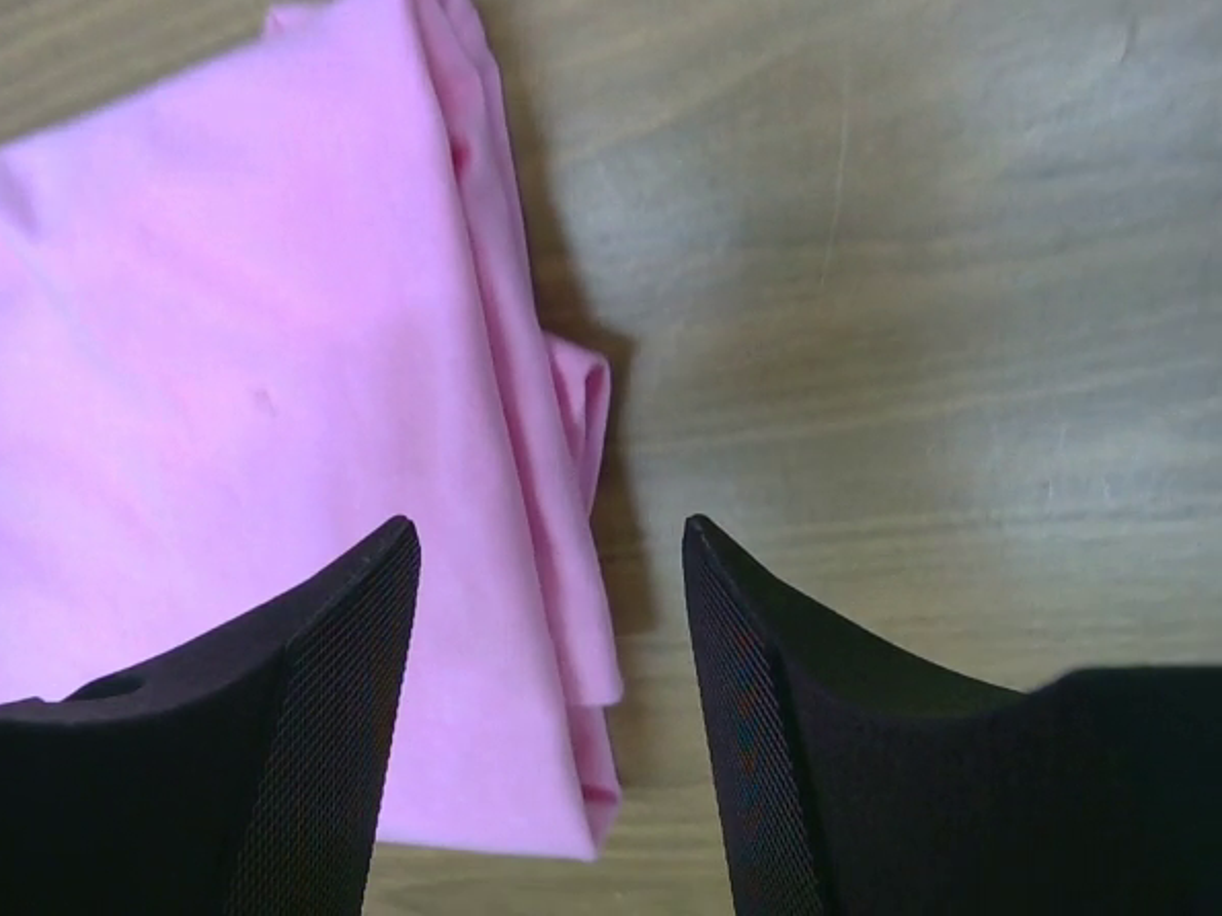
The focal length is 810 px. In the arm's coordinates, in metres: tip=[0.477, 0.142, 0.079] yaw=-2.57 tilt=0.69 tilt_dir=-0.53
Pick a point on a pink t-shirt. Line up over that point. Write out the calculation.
Pink t-shirt: pixel (224, 403)
Going straight down, the gripper lands at: (637, 444)
Error right in the picture ≈ -0.101 m
Error up in the picture ≈ 0.010 m
Picture right, in the arm's axes = (cos(yaw), sin(yaw)) = (cos(-2.57), sin(-2.57)) = (-0.841, -0.541)
Picture up, in the arm's axes = (-sin(yaw), cos(yaw)) = (0.541, -0.841)
Move = error right × picture right + error up × picture up = -0.101 × (-0.841, -0.541) + 0.010 × (0.541, -0.841) = (0.090, 0.046) m
Goal = tip + move = (0.477, 0.142) + (0.090, 0.046) = (0.567, 0.188) m
Distance to move = √(0.090² + 0.046²) = 0.101 m
Lined up to begin with (within 0.02 m)? 0.101 ≥ 0.02, so no
